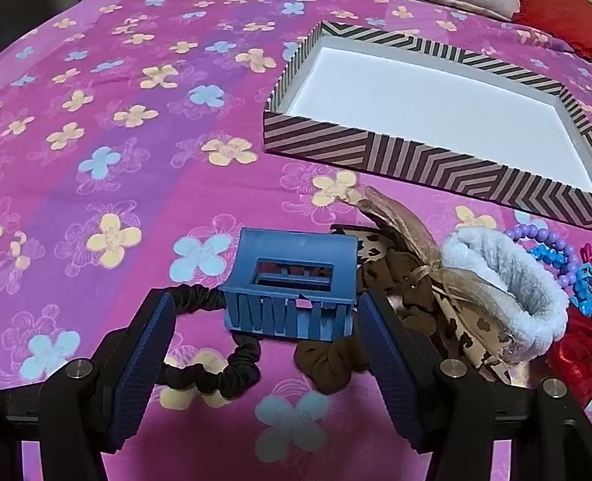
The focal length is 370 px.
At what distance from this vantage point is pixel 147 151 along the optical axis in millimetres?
282

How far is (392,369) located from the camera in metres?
0.090

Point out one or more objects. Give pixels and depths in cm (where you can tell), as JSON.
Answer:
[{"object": "white fluffy band", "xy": [507, 284]}, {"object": "black hair tie", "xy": [209, 381]}, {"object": "brown scrunchie", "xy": [329, 365], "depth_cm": 17.0}, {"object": "tan ribbon bow", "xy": [411, 235], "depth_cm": 18.8}]

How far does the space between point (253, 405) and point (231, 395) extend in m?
0.012

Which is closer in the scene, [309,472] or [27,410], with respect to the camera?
[27,410]

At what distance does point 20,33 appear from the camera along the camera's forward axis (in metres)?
0.886

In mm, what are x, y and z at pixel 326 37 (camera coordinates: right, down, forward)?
(41, -245, 402)

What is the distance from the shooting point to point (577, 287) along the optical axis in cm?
20.4

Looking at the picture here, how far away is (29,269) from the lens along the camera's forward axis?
0.203 metres

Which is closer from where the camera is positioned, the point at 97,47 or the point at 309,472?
the point at 309,472

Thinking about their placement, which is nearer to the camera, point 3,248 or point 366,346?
point 366,346

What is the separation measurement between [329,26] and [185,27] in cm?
22.6

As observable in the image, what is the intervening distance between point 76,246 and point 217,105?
187 mm

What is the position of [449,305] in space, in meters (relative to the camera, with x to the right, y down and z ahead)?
(0.074, 0.033, 0.166)

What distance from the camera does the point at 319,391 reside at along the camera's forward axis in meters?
0.176

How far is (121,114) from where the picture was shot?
31.6 cm

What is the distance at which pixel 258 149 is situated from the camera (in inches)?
11.38

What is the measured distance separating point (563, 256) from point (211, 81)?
1.195 ft
